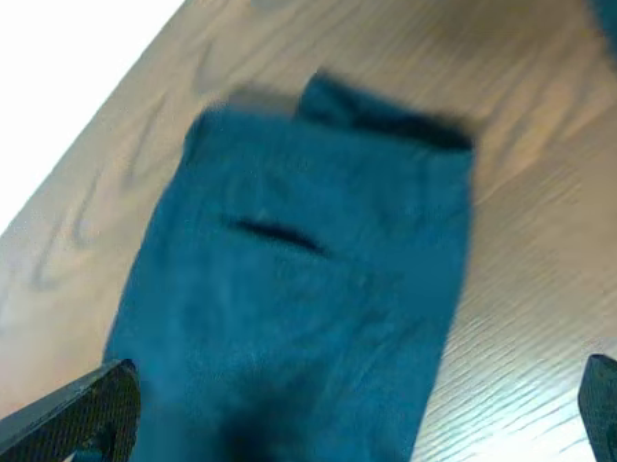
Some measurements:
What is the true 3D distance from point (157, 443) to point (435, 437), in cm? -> Approximately 28.4 centimeters.
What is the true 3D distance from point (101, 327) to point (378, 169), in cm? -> Approximately 36.4 centimeters.
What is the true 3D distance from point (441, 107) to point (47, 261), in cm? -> Approximately 49.5 centimeters.
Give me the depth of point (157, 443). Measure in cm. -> Point (157, 443) sits about 45.7 centimeters away.
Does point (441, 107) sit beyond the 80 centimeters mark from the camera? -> No.
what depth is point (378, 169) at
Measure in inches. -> That's 13.2 inches.
